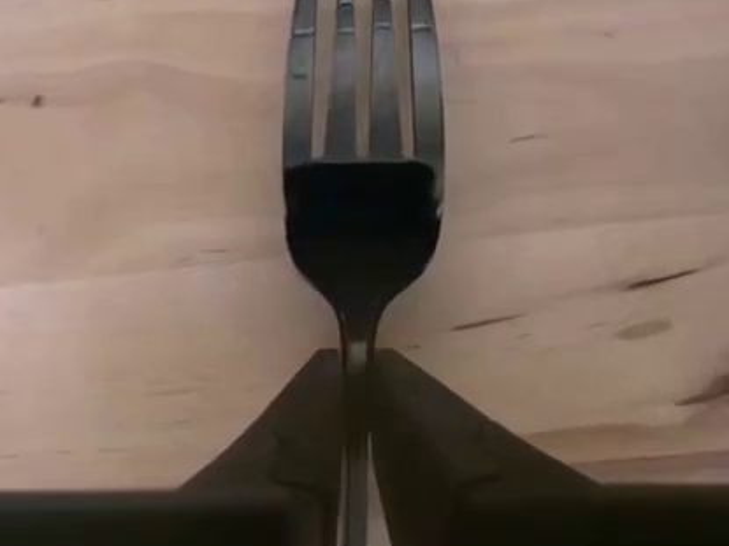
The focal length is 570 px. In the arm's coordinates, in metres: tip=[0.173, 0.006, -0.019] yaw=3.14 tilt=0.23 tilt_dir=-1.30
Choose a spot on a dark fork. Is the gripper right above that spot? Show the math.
Dark fork: at (357, 218)
Going straight down, the gripper lands at: (361, 371)
Error right in the image ≈ -0.002 m
Error up in the image ≈ 0.029 m
Image right, in the arm's axes = (cos(yaw), sin(yaw)) = (cos(3.14), sin(3.14)) = (-1.000, 0.002)
Image up, in the arm's axes = (-sin(yaw), cos(yaw)) = (-0.002, -1.000)
Move = error right · image right + error up · image up = -0.002 · (-1.000, 0.002) + 0.029 · (-0.002, -1.000) = (0.002, -0.029) m
Target = tip + move = (0.173, 0.006) + (0.002, -0.029) = (0.175, -0.023) m
Distance to move = √(0.002² + (-0.029)²) = 0.029 m
Lined up (within 0.02 m)? 0.029 ≥ 0.02, so no
